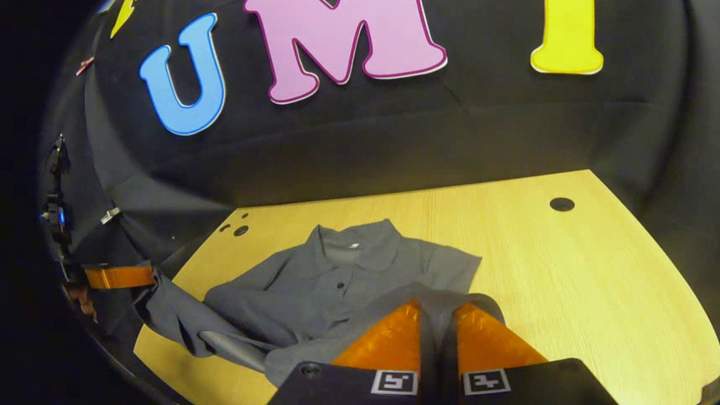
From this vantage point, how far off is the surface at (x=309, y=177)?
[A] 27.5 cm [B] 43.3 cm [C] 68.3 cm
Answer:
C
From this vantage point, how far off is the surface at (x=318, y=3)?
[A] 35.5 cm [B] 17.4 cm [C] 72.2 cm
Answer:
A
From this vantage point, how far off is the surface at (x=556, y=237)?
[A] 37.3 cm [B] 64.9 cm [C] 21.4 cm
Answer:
A
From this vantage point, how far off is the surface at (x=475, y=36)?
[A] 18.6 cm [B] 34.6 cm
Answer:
B
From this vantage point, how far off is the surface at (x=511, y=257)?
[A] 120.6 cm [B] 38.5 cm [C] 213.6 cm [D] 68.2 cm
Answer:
B
